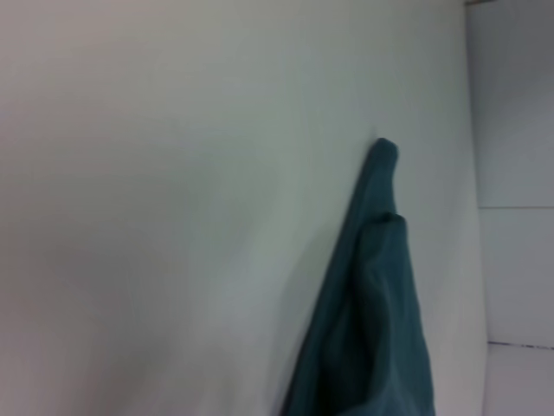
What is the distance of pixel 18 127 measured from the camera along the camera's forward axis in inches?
4.38

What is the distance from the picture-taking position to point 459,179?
0.78 meters

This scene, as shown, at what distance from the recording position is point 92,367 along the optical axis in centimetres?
12.9

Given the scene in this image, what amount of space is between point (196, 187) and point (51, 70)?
6.1 cm

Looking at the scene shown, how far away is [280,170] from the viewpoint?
8.99 inches

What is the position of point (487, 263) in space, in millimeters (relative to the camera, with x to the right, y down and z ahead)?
(448, 109, 1099)

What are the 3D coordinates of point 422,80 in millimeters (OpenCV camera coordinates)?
(155, -134, 541)

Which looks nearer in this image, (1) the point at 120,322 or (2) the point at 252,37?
(1) the point at 120,322

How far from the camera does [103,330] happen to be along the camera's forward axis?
0.434ft

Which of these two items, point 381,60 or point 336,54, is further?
point 381,60

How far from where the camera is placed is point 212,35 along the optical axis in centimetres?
18.1

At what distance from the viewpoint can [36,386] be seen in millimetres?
114

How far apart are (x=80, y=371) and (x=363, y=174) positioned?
25.0cm

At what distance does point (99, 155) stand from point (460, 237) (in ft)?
2.40

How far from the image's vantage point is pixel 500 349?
1.22 meters

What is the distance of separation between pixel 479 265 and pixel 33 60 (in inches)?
40.74

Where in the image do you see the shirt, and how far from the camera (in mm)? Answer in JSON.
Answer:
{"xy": [372, 321], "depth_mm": 282}

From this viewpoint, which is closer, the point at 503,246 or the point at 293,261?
the point at 293,261
